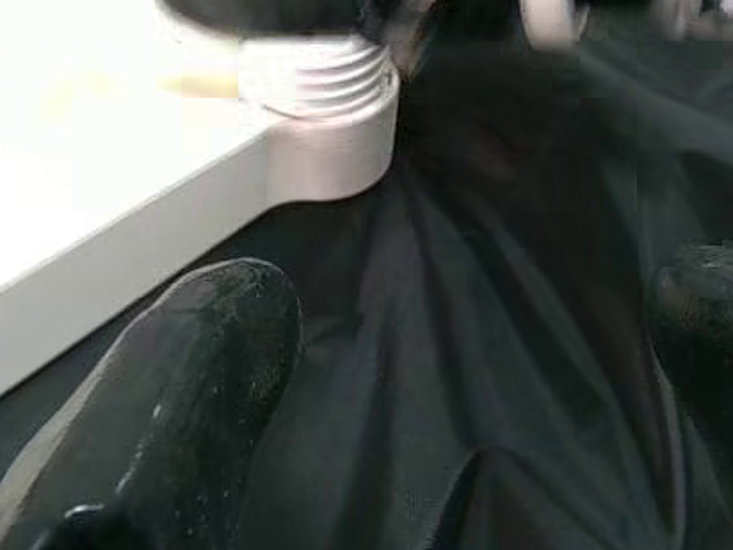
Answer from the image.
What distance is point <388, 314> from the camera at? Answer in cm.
Approximately 19.7cm.
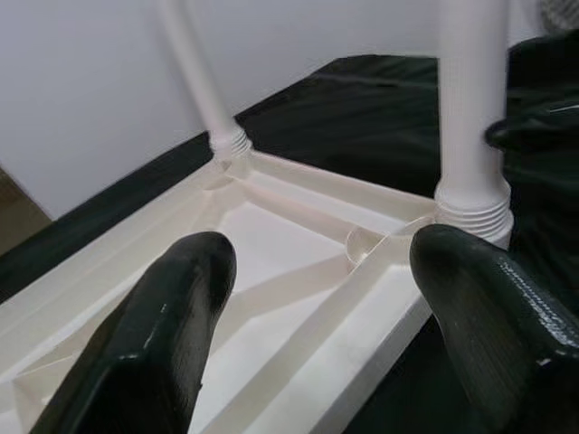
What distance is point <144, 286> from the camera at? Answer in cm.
Approximately 6.8cm.
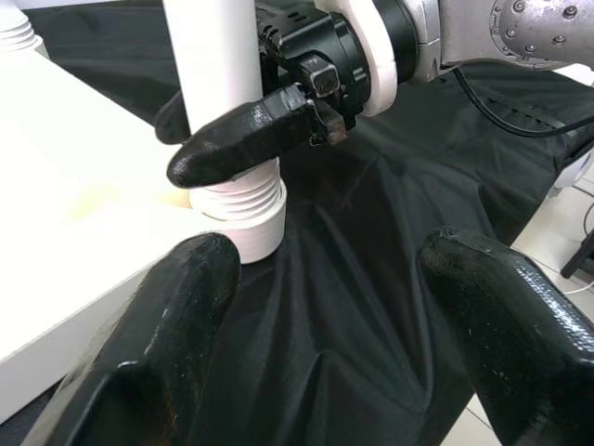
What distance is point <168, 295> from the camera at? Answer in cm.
Approximately 6.6cm.
